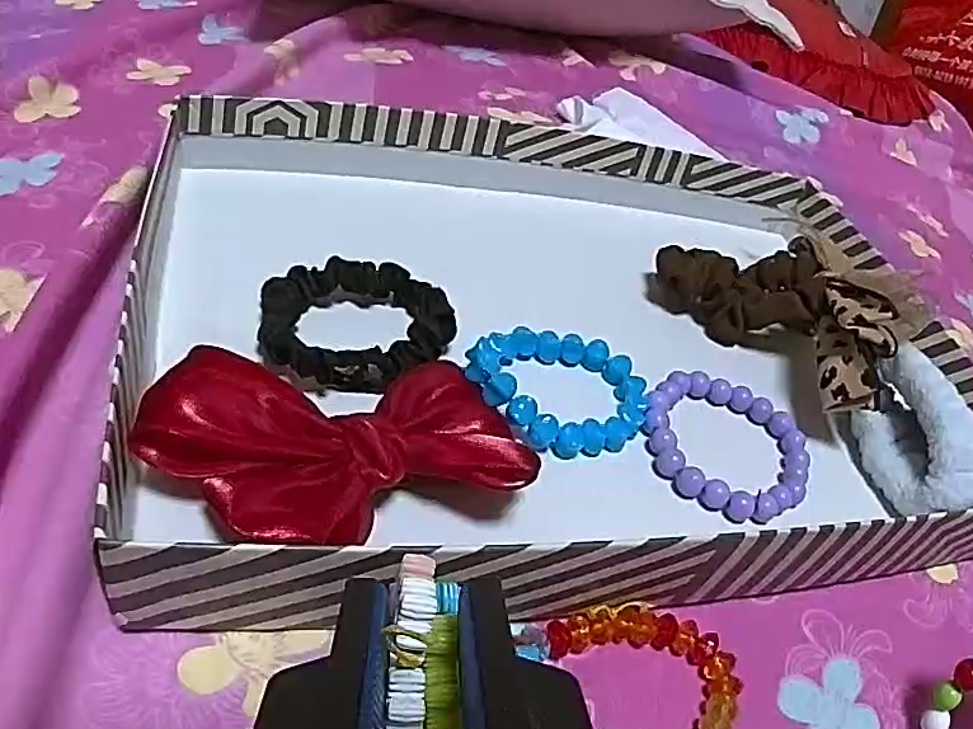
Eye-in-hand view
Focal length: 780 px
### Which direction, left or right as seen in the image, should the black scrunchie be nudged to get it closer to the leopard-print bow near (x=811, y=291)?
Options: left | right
right

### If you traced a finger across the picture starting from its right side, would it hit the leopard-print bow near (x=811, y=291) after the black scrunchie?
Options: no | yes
no

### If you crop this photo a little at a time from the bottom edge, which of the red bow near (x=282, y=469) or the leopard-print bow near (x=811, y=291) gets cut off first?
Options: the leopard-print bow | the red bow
the red bow

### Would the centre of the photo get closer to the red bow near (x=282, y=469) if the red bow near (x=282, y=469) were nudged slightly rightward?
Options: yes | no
yes

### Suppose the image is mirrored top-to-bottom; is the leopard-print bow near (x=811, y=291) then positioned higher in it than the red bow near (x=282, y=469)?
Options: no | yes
no

